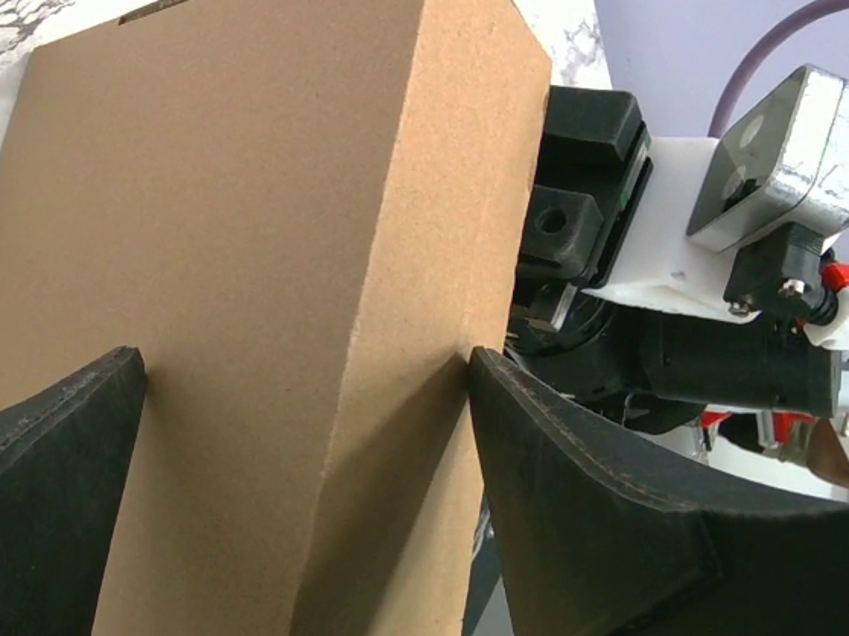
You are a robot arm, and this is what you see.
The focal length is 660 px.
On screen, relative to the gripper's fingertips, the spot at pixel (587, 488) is lower.
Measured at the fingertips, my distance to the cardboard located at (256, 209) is 4 centimetres.
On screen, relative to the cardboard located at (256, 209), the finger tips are lower.
